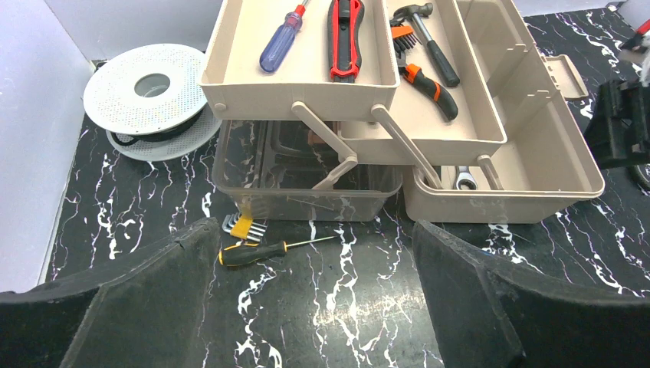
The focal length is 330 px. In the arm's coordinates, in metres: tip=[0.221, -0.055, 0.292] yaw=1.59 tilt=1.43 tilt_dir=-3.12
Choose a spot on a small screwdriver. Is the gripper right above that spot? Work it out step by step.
Small screwdriver: at (242, 253)
Spot straight below the gripper: (312, 328)
Offset right in the image: about -0.088 m
Offset up in the image: about 0.084 m
Image right, in the arm's axes = (cos(yaw), sin(yaw)) = (cos(1.59), sin(1.59)) = (-0.019, 1.000)
Image up, in the arm's axes = (-sin(yaw), cos(yaw)) = (-1.000, -0.019)
Move = offset right * image right + offset up * image up = -0.088 * (-0.019, 1.000) + 0.084 * (-1.000, -0.019) = (-0.082, -0.090) m
New position = tip + move = (0.221, -0.055) + (-0.082, -0.090) = (0.139, -0.145) m
Length of the move = sqrt((-0.082)^2 + (-0.090)^2) = 0.122 m
Lined up (within 0.02 m)? 0.122 >= 0.02, so no
